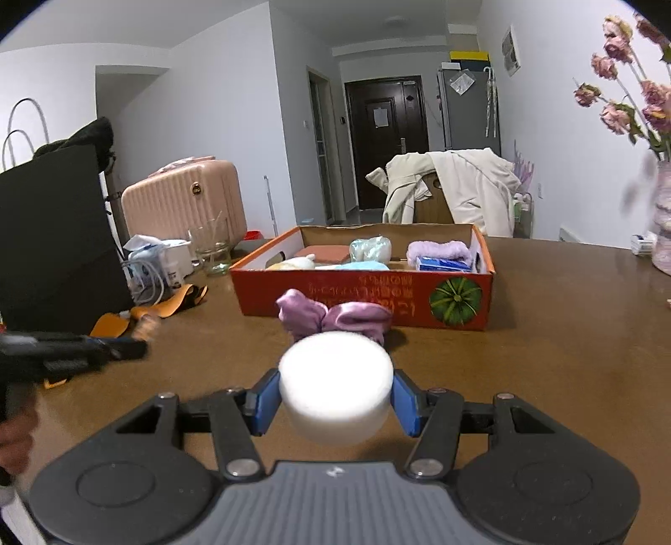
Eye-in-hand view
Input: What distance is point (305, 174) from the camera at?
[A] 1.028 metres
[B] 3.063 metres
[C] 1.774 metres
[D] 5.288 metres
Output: B
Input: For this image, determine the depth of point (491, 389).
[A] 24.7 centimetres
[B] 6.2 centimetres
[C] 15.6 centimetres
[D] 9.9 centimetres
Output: A
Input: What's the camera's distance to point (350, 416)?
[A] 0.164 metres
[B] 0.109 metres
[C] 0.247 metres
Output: B
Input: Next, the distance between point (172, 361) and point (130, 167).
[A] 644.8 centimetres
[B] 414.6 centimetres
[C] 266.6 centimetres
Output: B
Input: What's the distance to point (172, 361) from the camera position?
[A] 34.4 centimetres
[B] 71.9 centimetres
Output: A
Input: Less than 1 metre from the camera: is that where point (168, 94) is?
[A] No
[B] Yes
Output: A
